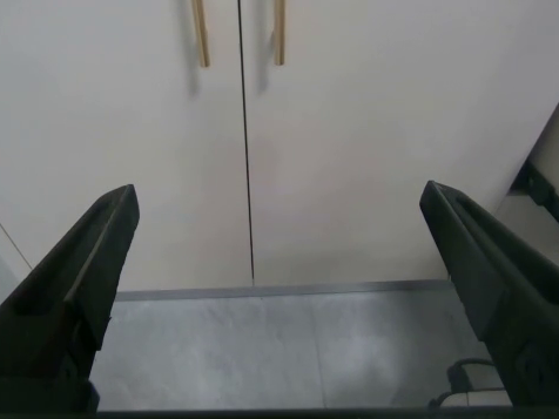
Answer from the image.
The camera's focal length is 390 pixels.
Input: distance from camera to the point at (390, 51) (cm)?
Output: 46.9 centimetres
Input: How far away from the viewer does the cupboard doors near (349, 139) sit (cm)?
Output: 55.3 centimetres
Input: Compute the depth of the point at (554, 141) in camera coordinates. Use cm.
Output: 57.7 centimetres
Input: Let me know the depth of the point at (147, 106). Use cm.
Output: 48.4 centimetres
